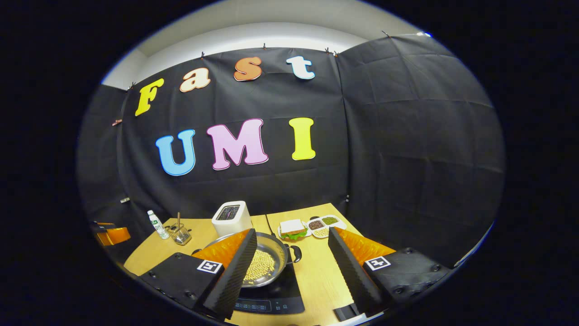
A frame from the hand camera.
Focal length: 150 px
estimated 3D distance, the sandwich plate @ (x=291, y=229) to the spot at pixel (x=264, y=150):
57.3 cm
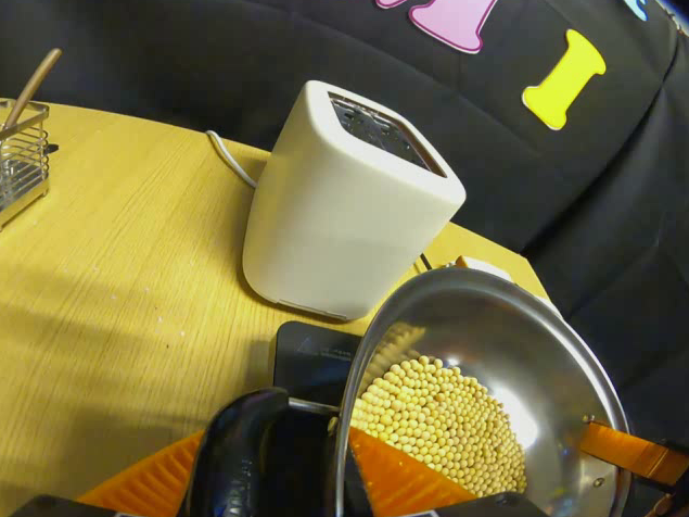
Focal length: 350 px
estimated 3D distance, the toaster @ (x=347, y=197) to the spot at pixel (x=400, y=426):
15.7 cm
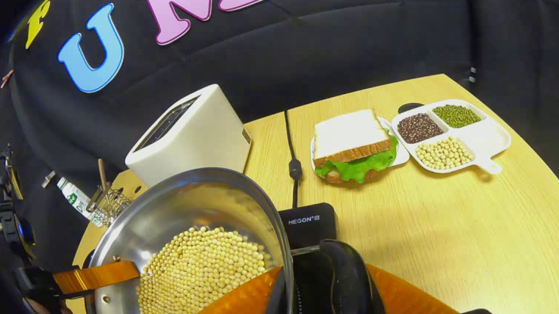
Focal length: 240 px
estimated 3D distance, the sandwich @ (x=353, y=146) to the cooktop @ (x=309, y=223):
12.8 cm
